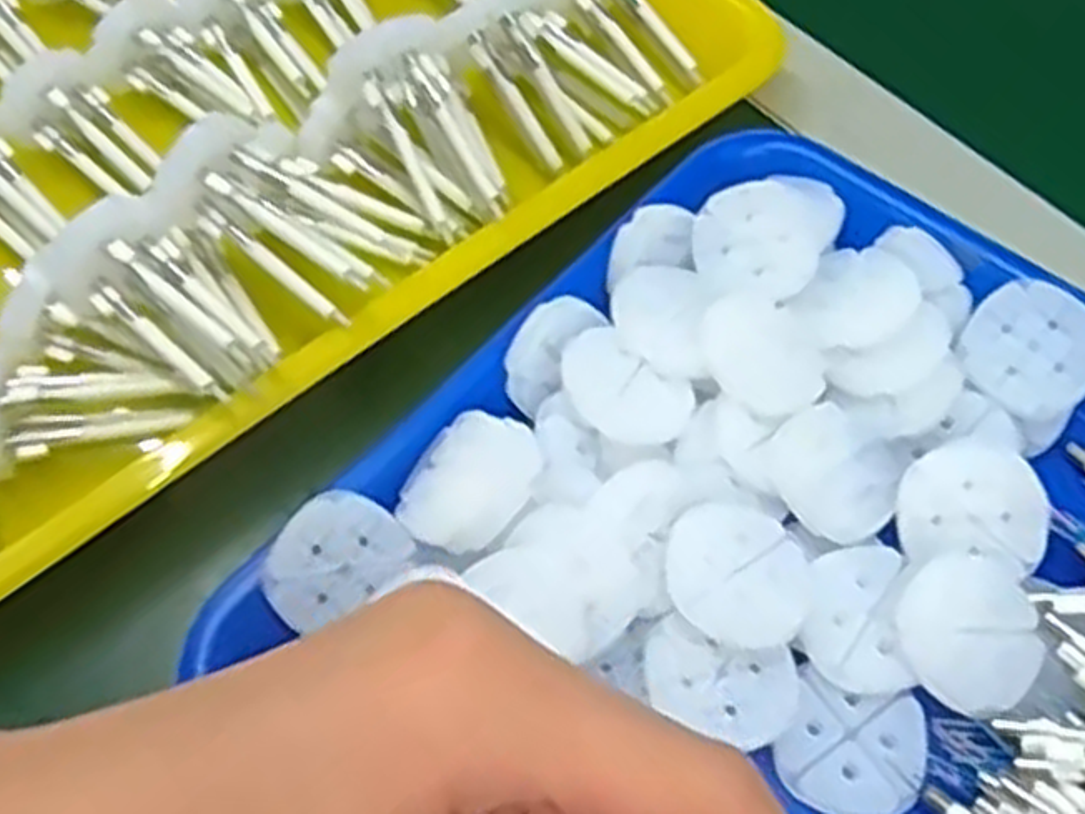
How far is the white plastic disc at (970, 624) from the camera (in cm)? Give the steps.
Endpoints: (969, 553), (969, 716)
True size ≈ 3.9 cm
Size in pixels = 716 − 553 = 163 px
Focal length ≈ 1190 px
Depth = focal length × true size ÷ size in pixels = 1190 × 3.9 ÷ 163 = 28.5 cm
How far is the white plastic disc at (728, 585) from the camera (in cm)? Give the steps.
Endpoints: (740, 505), (740, 649)
True size ≈ 3.5 cm
Size in pixels = 649 − 505 = 144 px
Depth = focal length × true size ÷ size in pixels = 1190 × 3.5 ÷ 144 = 28.9 cm
